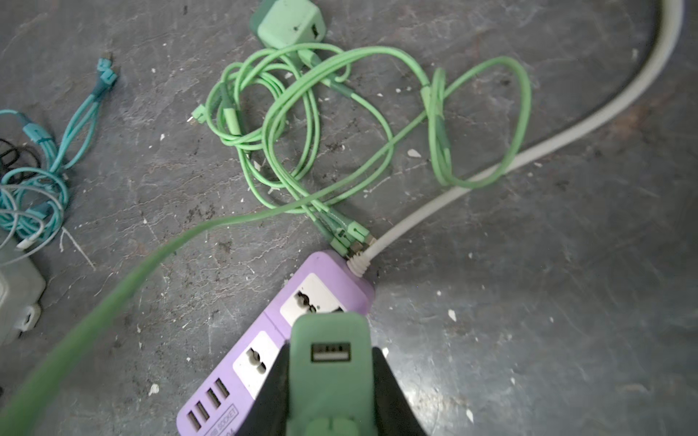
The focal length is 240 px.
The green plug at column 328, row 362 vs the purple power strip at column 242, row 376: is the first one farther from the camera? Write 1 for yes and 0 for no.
0
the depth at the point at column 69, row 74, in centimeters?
Roughly 28.5 centimeters.
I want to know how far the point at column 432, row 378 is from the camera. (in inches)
Roughly 6.3 inches.
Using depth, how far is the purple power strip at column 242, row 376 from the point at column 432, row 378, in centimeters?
Roughly 12.5 centimeters.
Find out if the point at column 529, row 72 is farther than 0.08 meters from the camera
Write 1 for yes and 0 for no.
1
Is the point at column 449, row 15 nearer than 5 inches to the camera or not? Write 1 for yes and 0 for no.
0
